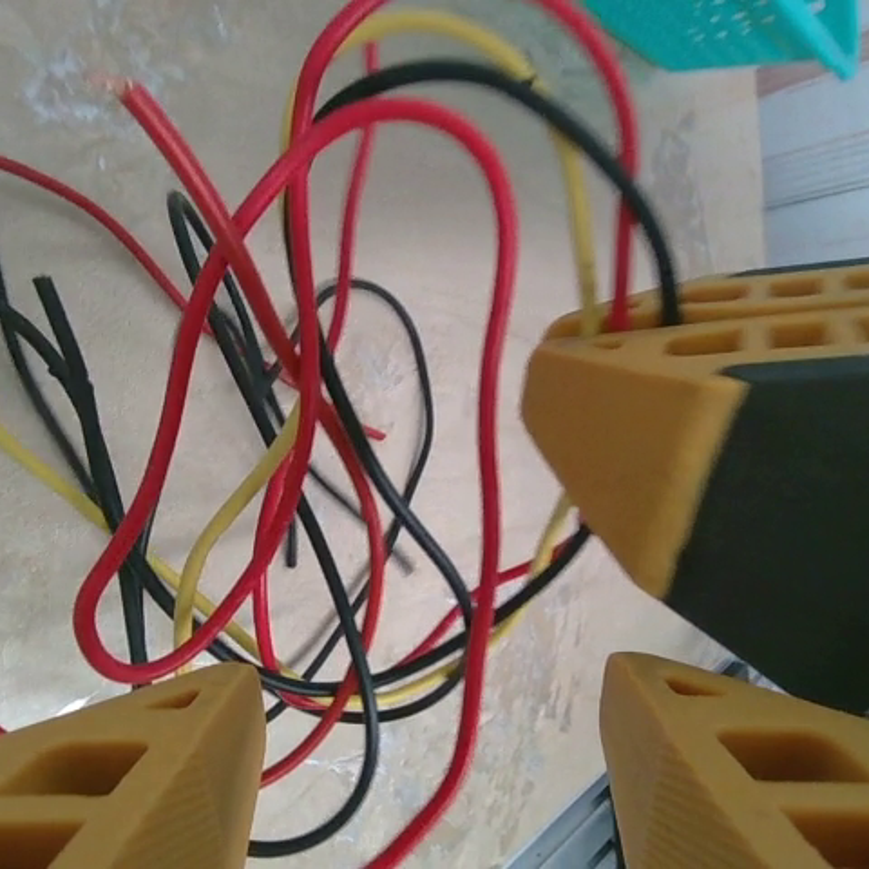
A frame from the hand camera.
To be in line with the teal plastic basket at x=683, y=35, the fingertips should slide 14.2 centimetres to the right.
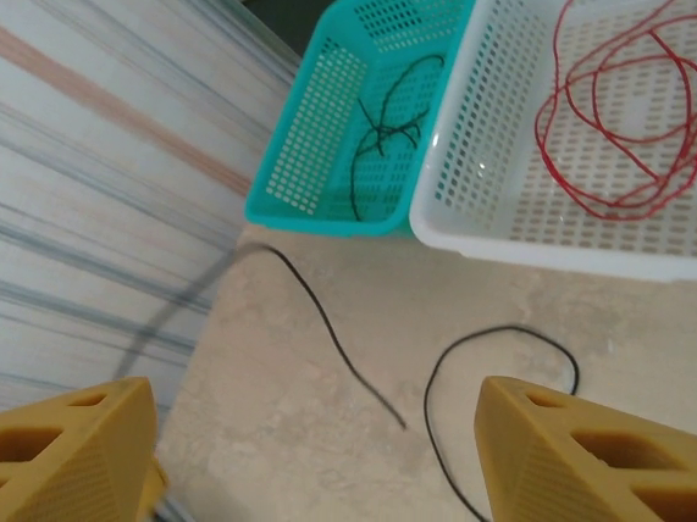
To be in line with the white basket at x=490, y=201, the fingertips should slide 16.9 centimetres to the right.
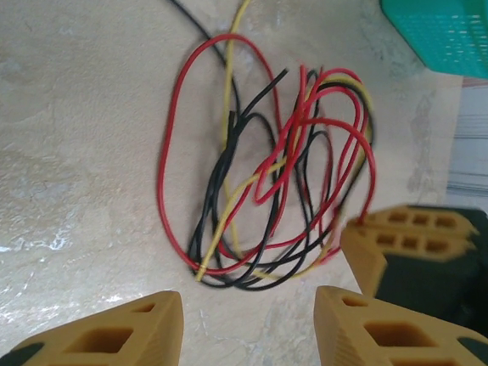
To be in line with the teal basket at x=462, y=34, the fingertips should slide 22.0 centimetres to the right.
